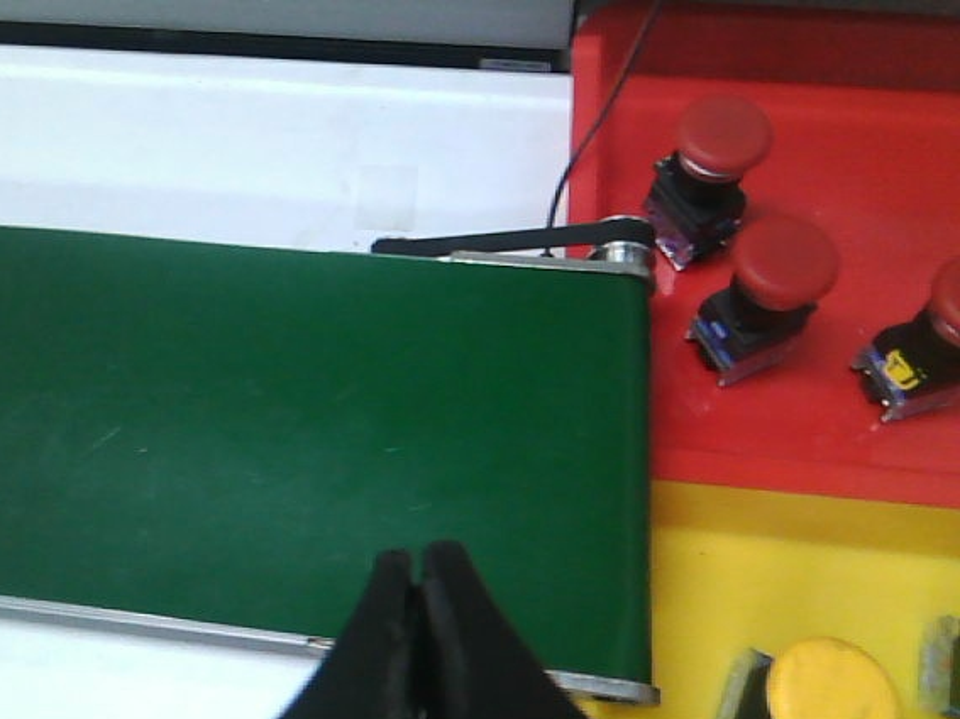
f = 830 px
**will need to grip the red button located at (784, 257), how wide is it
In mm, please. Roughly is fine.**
About 36 mm

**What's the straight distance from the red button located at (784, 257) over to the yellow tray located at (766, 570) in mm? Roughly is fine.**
About 125 mm

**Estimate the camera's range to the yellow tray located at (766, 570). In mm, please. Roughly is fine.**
About 339 mm

